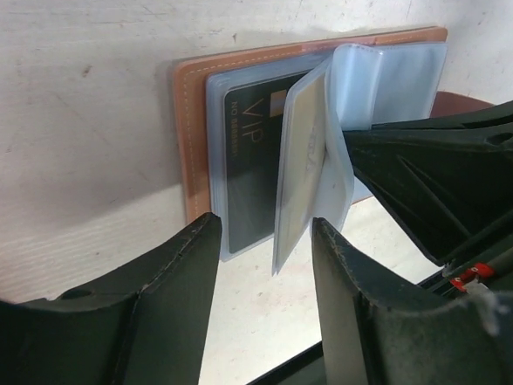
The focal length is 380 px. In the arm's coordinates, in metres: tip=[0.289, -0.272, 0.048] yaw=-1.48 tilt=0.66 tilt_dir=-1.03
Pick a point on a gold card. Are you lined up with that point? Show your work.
Gold card: pixel (306, 127)
Spot straight below the gripper: (225, 183)
Error right in the image ≈ 0.035 m
Error up in the image ≈ 0.023 m
Image right, in the arm's axes = (cos(yaw), sin(yaw)) = (cos(-1.48), sin(-1.48)) = (0.091, -0.996)
Image up, in the arm's axes = (-sin(yaw), cos(yaw)) = (0.996, 0.091)
Move = error right * image right + error up * image up = 0.035 * (0.091, -0.996) + 0.023 * (0.996, 0.091) = (0.026, -0.033) m
Target = tip + move = (0.289, -0.272) + (0.026, -0.033) = (0.315, -0.305) m
Distance to move = sqrt(0.026^2 + (-0.033)^2) = 0.042 m
Lined up (within 0.02 m)? 0.042 >= 0.02, so no
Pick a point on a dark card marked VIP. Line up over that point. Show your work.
Dark card marked VIP: pixel (245, 162)
Spot straight below the gripper: (225, 183)
Error right in the image ≈ 0.011 m
Error up in the image ≈ 0.007 m
Image right, in the arm's axes = (cos(yaw), sin(yaw)) = (cos(-1.48), sin(-1.48)) = (0.091, -0.996)
Image up, in the arm's axes = (-sin(yaw), cos(yaw)) = (0.996, 0.091)
Move = error right * image right + error up * image up = 0.011 * (0.091, -0.996) + 0.007 * (0.996, 0.091) = (0.008, -0.010) m
Target = tip + move = (0.289, -0.272) + (0.008, -0.010) = (0.297, -0.282) m
Distance to move = sqrt(0.008^2 + (-0.010)^2) = 0.013 m
Lined up before the move (within 0.02 m)? 0.013 < 0.02, so yes
